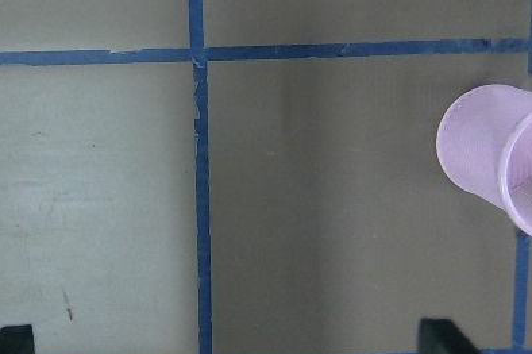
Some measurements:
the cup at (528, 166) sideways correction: Right 24 cm
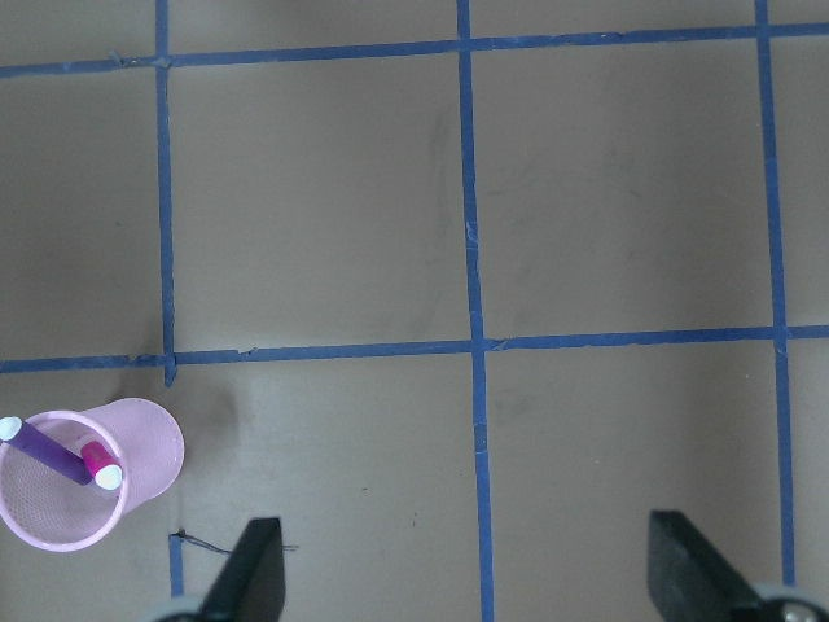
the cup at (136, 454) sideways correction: Left 20 cm
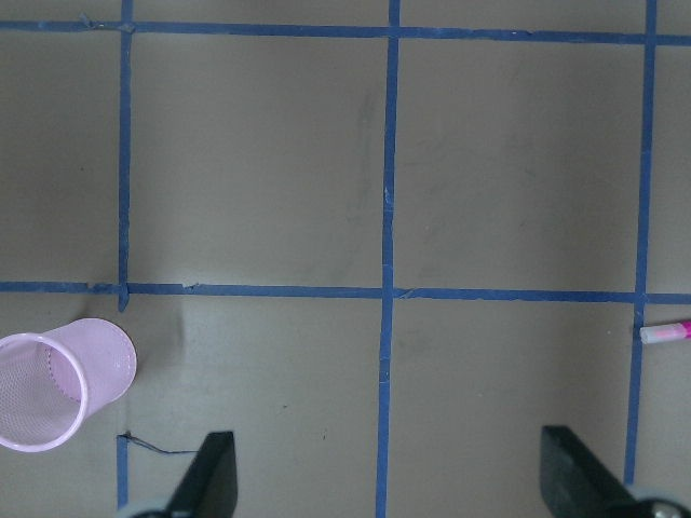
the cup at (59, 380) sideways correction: Left 28 cm
